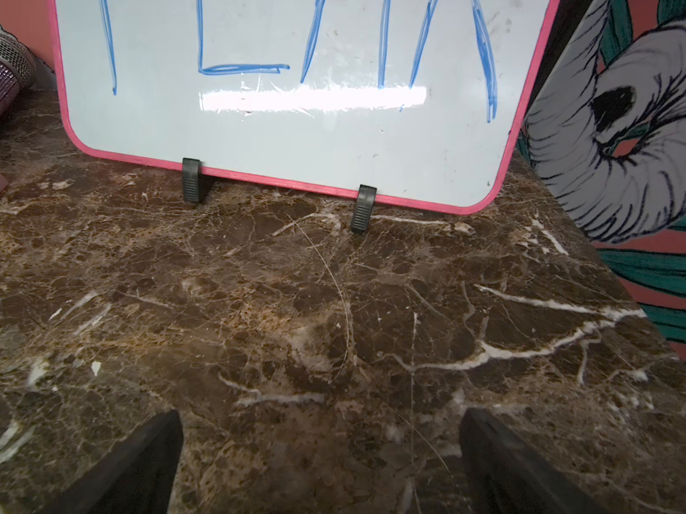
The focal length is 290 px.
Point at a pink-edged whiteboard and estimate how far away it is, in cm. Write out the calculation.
Position in the image: (312, 95)
Endpoints: (61, 106), (525, 106)
Span in the image = 525 − 61 = 464 px
Actual span ≈ 34.6 cm
Distance = focal length × actual span ÷ span in the image = 290 × 34.6 ÷ 464 = 21.6 cm
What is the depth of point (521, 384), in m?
0.169
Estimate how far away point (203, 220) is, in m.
0.230
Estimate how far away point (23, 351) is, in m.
0.165
